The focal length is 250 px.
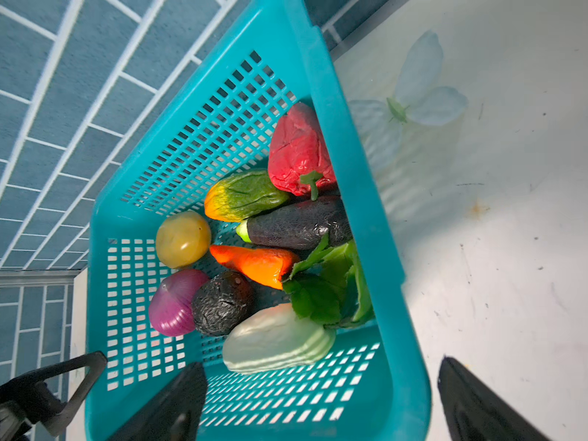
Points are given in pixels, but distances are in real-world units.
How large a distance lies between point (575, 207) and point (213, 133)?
0.29m

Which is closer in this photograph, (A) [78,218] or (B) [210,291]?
(B) [210,291]

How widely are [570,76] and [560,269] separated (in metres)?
0.12

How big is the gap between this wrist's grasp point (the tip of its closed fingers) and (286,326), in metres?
0.11

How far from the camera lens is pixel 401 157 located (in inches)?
8.16

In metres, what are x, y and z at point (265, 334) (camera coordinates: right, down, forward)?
(-0.022, 0.088, 0.205)

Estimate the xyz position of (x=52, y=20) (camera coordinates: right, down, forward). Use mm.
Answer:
(-201, -157, 240)

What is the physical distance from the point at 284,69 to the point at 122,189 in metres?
0.23

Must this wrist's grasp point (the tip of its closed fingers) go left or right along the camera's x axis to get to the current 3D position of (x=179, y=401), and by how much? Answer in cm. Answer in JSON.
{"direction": "left", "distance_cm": 4.3}

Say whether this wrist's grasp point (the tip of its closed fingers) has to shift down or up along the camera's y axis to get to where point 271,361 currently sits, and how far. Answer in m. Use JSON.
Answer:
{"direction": "down", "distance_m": 0.050}

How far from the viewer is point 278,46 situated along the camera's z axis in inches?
7.97

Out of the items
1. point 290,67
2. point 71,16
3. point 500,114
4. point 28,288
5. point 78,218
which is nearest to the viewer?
point 500,114

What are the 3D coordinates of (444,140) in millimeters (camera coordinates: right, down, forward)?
(120, -59, 188)

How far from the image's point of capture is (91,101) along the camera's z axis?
0.31 meters

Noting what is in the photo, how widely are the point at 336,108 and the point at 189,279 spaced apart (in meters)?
0.24

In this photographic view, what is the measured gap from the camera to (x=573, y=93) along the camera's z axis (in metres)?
0.14

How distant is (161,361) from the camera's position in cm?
29.3

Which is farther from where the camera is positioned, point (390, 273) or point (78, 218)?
point (78, 218)

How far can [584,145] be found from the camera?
13.7 cm

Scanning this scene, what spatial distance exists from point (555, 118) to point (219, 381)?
1.099 feet

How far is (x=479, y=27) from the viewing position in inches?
7.30

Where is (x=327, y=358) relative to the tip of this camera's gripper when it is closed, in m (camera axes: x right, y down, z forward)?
(0.017, 0.043, 0.089)

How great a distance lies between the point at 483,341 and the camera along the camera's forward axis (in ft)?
0.50

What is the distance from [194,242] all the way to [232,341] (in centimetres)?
12.5

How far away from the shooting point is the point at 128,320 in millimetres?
295

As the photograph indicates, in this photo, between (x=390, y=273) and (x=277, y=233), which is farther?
(x=277, y=233)

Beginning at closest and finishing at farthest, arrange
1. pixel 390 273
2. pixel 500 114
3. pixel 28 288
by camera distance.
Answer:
1. pixel 390 273
2. pixel 500 114
3. pixel 28 288
